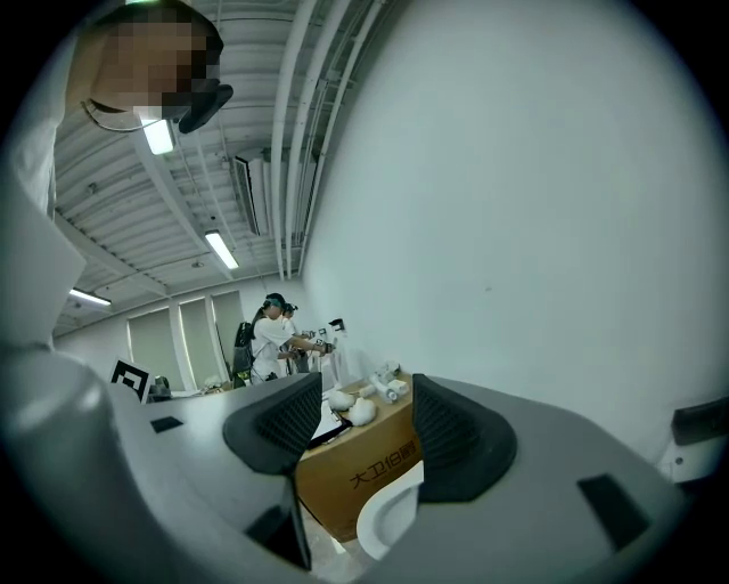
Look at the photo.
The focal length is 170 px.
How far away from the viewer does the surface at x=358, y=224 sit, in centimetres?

Approx. 122.3 centimetres

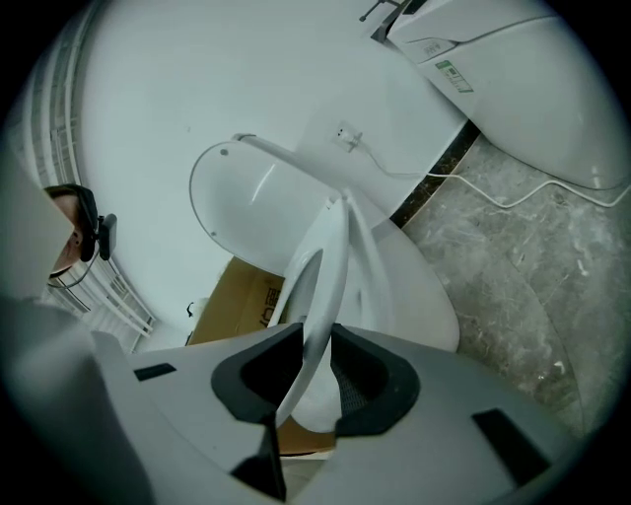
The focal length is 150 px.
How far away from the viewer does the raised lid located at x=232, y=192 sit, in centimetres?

Approx. 36.0 centimetres

